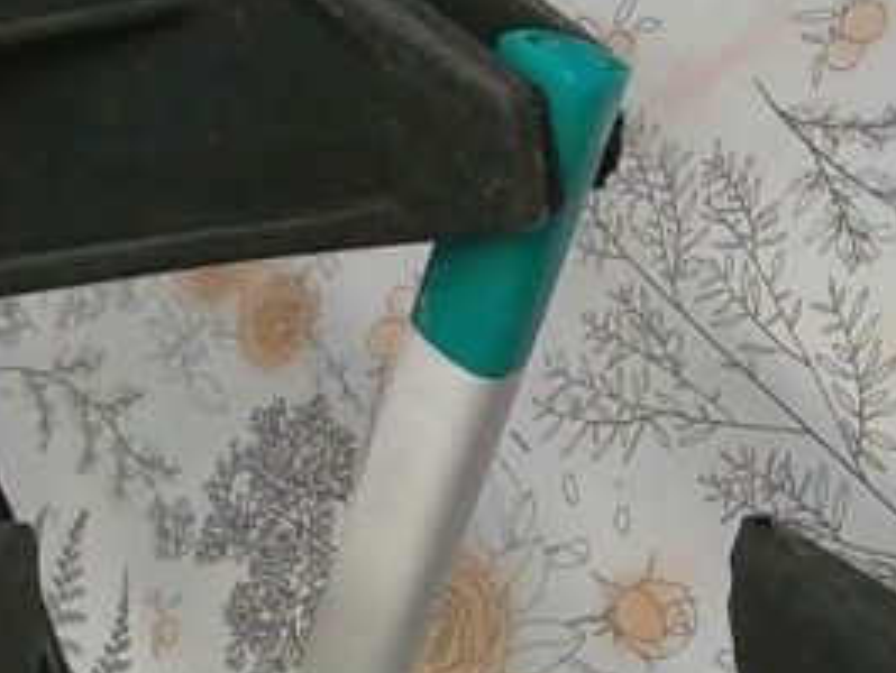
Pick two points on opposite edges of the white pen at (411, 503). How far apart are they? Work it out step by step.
Physical size: about 1.2 cm
Edges: (355, 485), (470, 523)
Apparent size = sqrt((470 - 355)^2 + (523 - 485)^2) = 121 px
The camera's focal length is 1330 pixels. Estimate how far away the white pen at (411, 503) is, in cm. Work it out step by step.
Distance = focal length * physical size / apparent size = 1330 * 1.2 / 121 = 13.2 cm
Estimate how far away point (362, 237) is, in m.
0.118
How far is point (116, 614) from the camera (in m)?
0.377
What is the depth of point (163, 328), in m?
0.399
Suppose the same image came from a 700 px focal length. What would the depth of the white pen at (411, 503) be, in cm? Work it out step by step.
Distance = focal length * physical size / apparent size = 700 * 1.2 / 121 = 6.9 cm
